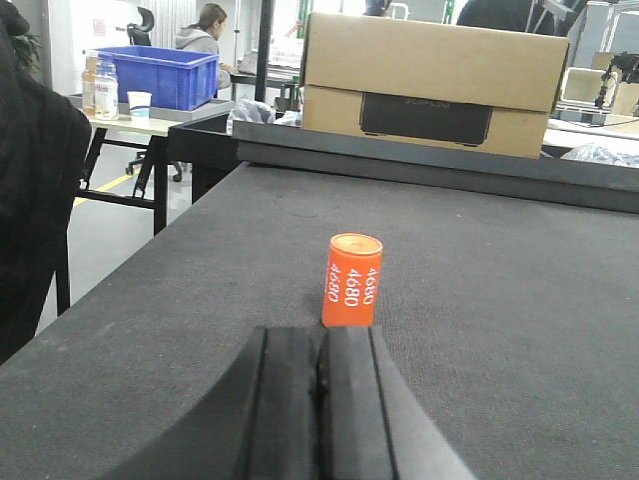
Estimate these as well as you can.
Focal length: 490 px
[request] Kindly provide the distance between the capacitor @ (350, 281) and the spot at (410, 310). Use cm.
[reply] About 10.4 centimetres, straight-line.
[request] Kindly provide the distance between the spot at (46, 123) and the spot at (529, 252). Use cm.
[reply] About 71.1 centimetres, straight-line.
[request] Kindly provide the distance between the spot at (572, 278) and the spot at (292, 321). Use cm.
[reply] About 37.0 centimetres, straight-line.
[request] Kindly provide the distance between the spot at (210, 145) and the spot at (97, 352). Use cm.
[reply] About 106.1 centimetres, straight-line.
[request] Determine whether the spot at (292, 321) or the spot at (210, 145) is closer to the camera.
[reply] The spot at (292, 321) sits closer.
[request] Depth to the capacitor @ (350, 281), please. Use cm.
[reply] Around 41.3 centimetres.
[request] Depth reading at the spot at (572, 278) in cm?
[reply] I'd estimate 59.9 centimetres.
